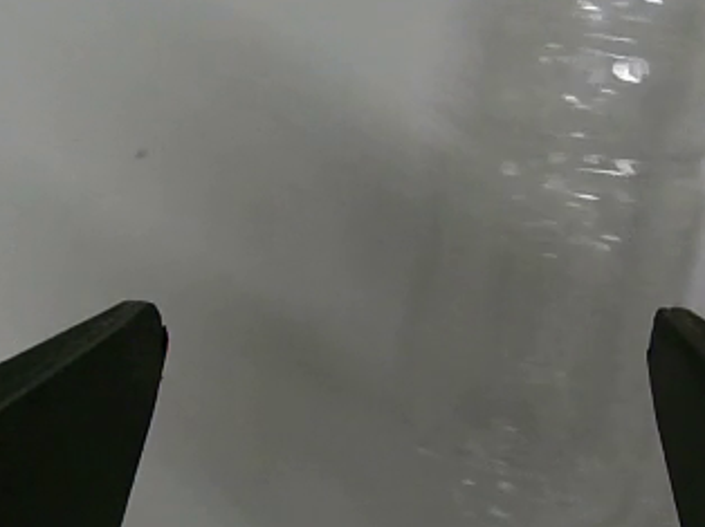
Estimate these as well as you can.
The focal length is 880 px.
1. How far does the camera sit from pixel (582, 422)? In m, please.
0.263
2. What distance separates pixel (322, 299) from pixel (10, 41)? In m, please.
0.123
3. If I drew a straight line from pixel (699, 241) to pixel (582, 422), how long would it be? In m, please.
0.065
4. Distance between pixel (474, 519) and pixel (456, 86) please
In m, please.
0.136
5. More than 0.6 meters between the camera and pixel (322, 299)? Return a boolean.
false
